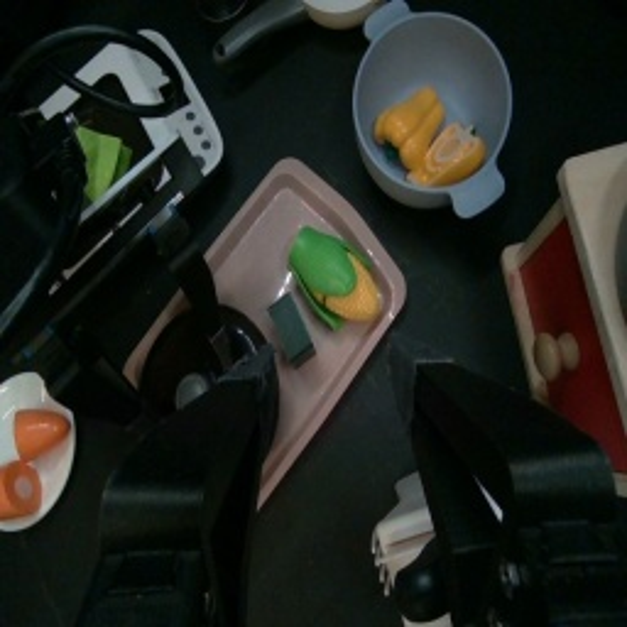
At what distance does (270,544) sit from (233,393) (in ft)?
0.77

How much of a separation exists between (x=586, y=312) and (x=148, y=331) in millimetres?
336

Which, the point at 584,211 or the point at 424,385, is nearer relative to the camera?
the point at 424,385

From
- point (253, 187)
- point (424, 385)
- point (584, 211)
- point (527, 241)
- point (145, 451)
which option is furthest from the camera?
point (253, 187)

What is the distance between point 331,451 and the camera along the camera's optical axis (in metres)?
0.31

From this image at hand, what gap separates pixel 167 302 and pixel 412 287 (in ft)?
0.73

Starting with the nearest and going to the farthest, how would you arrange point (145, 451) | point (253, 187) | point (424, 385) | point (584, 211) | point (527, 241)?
point (145, 451), point (424, 385), point (584, 211), point (527, 241), point (253, 187)

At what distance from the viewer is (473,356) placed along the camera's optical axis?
1.033ft

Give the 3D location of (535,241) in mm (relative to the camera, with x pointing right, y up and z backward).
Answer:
(159, 38, -277)

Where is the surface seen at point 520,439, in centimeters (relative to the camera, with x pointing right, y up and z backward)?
(4.2, -2.0, -7.9)

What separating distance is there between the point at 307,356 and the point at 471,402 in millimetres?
218

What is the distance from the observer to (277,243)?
355 millimetres

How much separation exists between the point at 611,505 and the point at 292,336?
0.23 m

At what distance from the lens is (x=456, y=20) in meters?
0.31

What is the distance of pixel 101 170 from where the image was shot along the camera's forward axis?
1.060ft

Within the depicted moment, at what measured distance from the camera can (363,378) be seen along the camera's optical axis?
0.32m

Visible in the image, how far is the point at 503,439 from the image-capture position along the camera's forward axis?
7.9cm

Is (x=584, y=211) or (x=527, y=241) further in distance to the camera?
(x=527, y=241)

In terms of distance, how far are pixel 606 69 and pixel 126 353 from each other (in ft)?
1.59

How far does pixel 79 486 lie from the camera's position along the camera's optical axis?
1.099ft

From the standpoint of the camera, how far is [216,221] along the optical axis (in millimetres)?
369

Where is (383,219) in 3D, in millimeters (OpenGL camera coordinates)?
(61, 63, -348)

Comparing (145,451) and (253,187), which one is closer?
(145,451)
